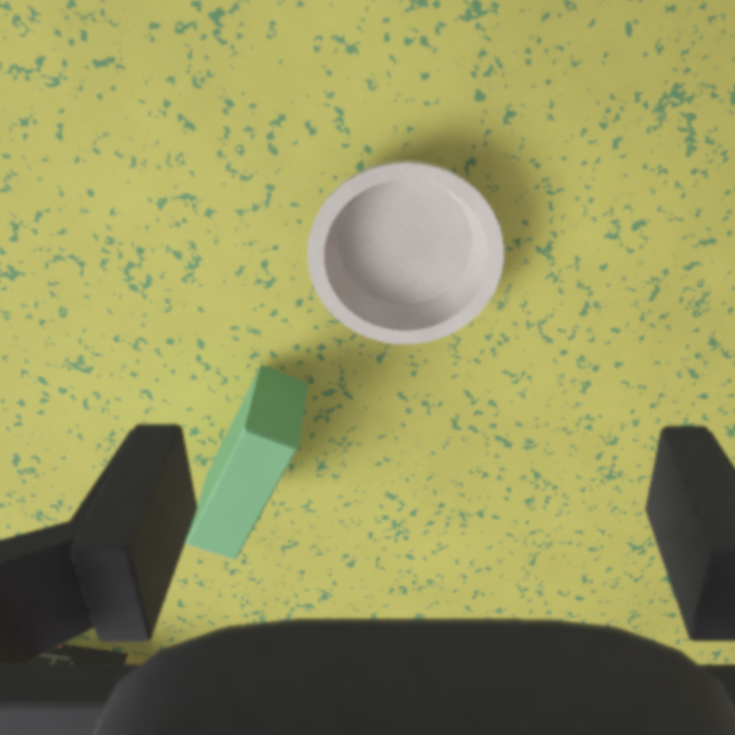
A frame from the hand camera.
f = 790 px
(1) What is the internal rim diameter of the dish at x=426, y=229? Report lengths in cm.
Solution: 4.8 centimeters
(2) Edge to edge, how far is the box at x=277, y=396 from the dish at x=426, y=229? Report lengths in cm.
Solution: 3.3 centimeters
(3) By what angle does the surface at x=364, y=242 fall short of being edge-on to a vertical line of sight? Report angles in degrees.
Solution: 90 degrees
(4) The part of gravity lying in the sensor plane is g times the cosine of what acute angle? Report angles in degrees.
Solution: 58 degrees
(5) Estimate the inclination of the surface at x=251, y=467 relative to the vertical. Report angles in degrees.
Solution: 90 degrees
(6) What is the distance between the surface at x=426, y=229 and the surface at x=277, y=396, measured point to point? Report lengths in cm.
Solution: 7.2 centimeters
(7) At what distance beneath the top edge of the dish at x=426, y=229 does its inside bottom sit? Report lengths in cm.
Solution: 1.1 centimeters
